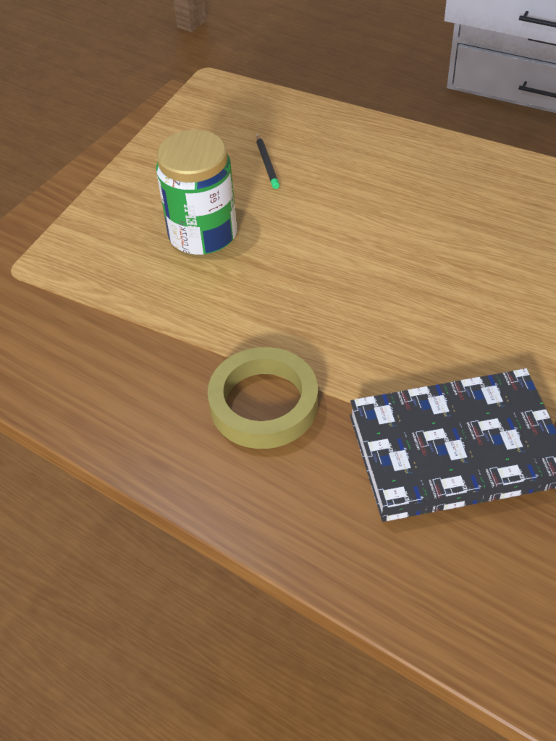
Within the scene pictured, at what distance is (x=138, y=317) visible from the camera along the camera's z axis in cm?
98.6

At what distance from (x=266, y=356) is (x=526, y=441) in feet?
0.857

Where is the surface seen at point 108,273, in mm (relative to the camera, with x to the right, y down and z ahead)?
(-189, -108, 1029)

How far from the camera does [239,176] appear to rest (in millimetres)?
1126

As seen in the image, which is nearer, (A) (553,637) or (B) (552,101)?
(A) (553,637)

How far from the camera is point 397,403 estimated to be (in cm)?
87.0

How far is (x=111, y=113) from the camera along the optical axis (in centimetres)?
265.5

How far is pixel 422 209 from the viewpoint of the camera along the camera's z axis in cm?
107.6

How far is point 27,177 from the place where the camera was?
2.486m

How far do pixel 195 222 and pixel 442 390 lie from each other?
1.074 feet

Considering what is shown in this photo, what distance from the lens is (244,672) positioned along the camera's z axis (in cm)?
160.7

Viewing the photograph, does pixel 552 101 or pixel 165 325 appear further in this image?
pixel 552 101

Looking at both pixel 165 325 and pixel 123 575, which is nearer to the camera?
pixel 165 325

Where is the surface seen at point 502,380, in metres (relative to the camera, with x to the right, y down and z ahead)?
(0.214, 0.010, 0.882)

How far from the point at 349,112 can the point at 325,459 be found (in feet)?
1.765

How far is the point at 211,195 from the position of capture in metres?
0.975

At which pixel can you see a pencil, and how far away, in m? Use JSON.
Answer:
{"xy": [267, 163], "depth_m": 1.127}

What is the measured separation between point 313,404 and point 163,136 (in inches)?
19.25
